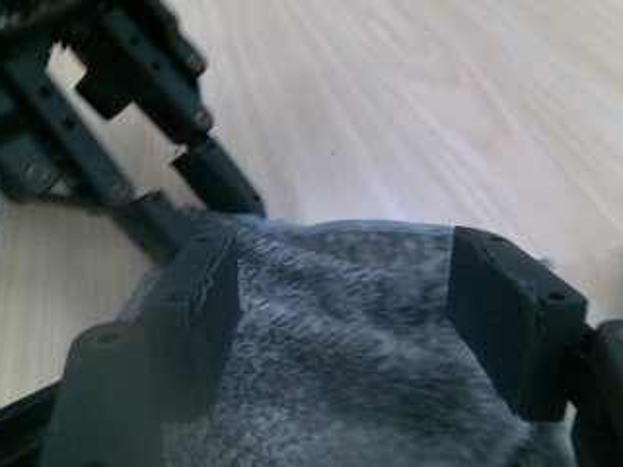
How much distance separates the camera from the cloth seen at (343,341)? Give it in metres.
0.127 m
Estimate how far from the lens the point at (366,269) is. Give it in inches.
6.0 in
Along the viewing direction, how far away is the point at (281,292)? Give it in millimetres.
149 mm
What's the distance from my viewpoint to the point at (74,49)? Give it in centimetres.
15.0 cm
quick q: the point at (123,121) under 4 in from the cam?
No
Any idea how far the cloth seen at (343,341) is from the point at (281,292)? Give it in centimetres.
3.2 cm
